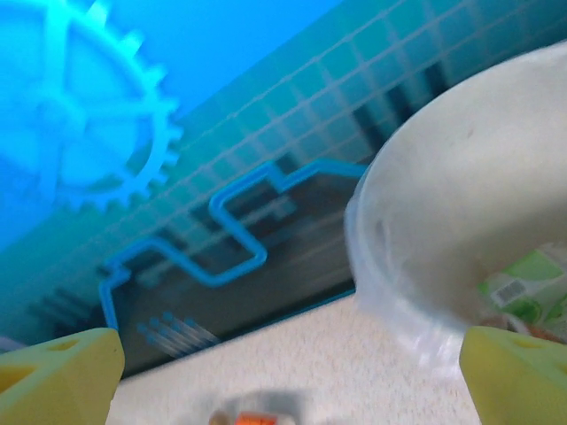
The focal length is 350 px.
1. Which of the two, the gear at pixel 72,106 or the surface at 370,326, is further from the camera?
The surface at 370,326.
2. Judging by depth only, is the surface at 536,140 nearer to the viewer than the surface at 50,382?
No.
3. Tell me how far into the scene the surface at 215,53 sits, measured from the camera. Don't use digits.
Three hundred fifty-five millimetres.
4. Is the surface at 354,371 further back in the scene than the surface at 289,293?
No.
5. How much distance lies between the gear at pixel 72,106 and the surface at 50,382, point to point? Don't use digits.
Four hundred seven millimetres.
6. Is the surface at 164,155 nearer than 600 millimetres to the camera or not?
Yes.
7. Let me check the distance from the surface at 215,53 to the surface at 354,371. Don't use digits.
Four hundred sixty-six millimetres.
